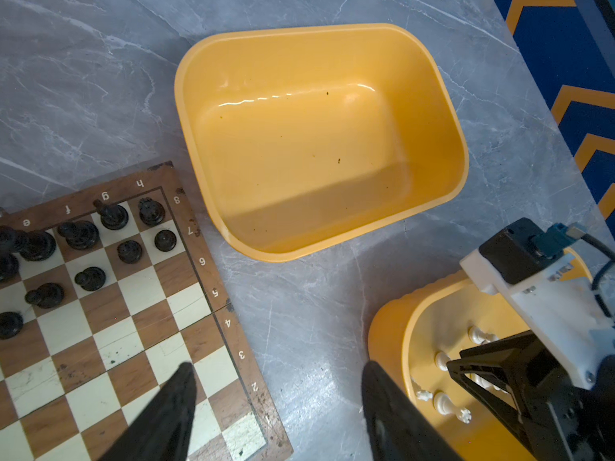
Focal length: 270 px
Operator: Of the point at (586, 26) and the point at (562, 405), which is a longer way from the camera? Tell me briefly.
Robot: Probably the point at (586, 26).
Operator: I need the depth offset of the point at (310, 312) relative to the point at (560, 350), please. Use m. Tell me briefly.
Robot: Around 0.075 m, I think.
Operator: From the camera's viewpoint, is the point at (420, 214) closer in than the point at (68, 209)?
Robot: No.
